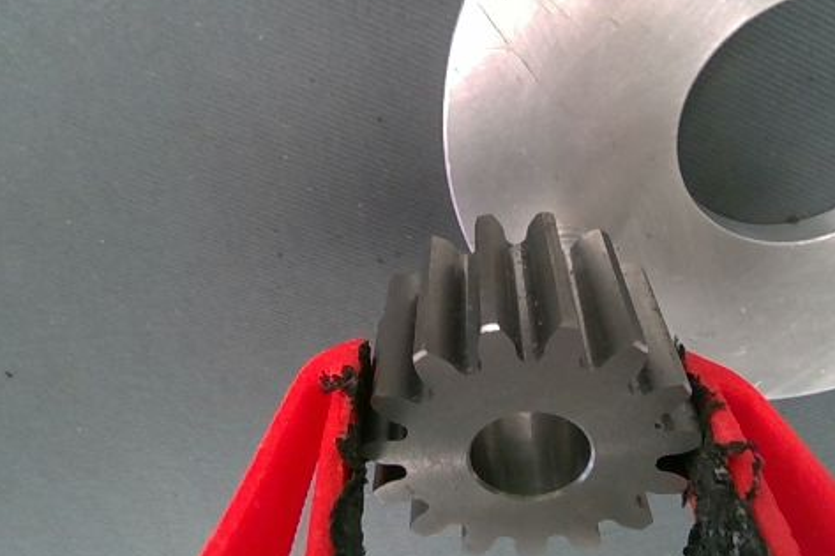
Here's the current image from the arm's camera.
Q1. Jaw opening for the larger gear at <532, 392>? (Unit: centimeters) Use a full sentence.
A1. To grasp the larger gear at <532, 392>, the gripper must open about 3.7 centimeters.

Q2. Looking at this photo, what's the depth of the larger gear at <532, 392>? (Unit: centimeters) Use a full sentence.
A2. The larger gear at <532, 392> appears at a camera distance of 8.0 centimeters.

